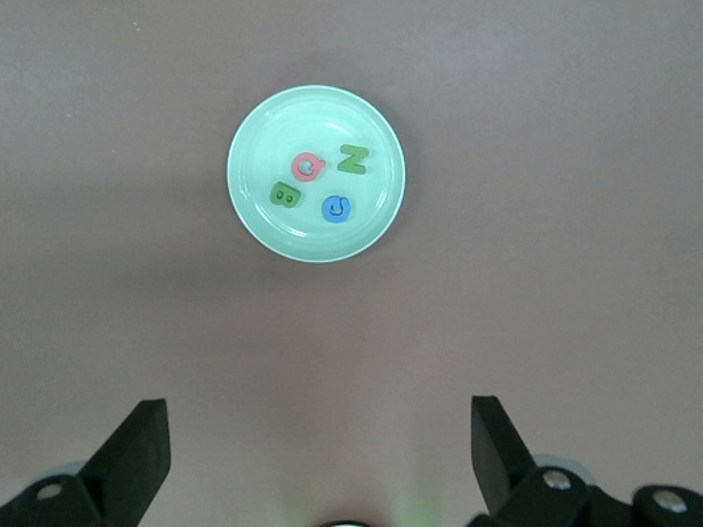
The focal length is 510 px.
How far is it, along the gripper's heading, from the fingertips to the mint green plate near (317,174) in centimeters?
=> 43.5 cm
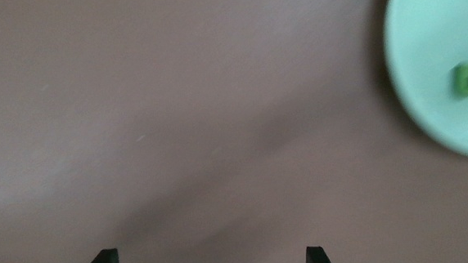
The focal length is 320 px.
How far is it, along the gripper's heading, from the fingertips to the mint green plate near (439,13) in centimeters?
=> 8.6 cm
